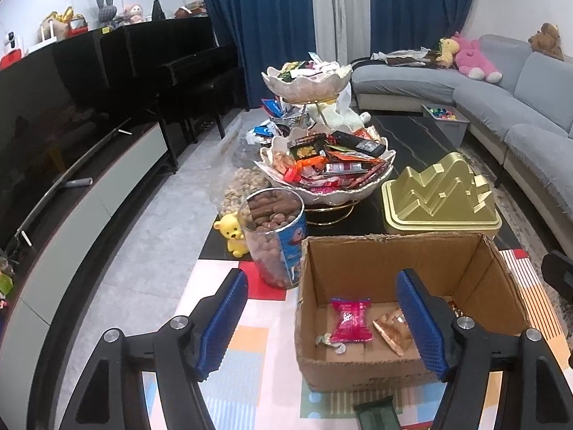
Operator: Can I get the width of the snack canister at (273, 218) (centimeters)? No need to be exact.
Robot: Best guess: 9 centimeters.
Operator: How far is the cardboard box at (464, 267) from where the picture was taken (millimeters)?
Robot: It's 318 millimeters away.
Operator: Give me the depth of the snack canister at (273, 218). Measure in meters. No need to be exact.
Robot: Roughly 0.40 meters.
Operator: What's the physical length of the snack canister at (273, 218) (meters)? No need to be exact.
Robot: Roughly 0.16 meters at its longest.
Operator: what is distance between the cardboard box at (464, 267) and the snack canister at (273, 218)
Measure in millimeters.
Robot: Estimated: 302 millimeters.
